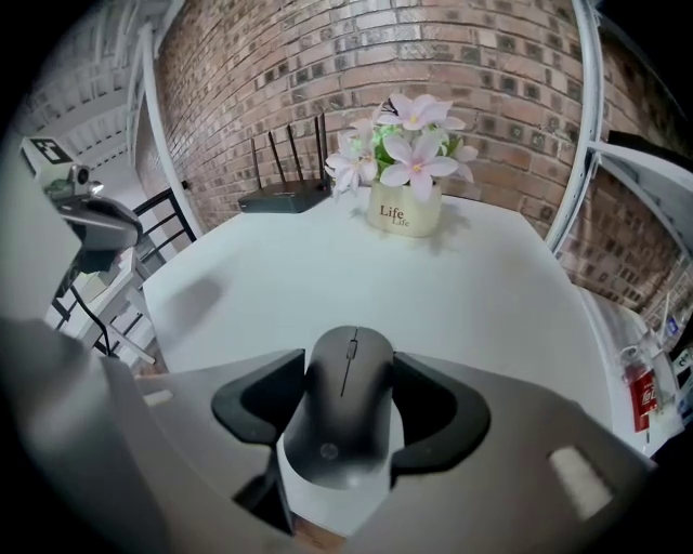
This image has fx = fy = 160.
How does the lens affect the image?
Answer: It gives a wide fisheye view with curved lines and dark corners.
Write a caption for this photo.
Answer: A gripper holds a dark computer mouse above a white table with a router and a pot of pale pink flowers.
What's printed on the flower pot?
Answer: The word "Life", twice
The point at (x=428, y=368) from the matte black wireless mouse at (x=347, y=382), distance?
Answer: ~5.5 centimeters
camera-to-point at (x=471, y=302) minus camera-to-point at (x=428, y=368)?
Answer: ~7.3 centimeters
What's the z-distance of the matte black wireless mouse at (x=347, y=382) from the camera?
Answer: ~9.8 centimeters
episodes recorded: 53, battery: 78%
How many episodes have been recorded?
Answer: 53 episodes
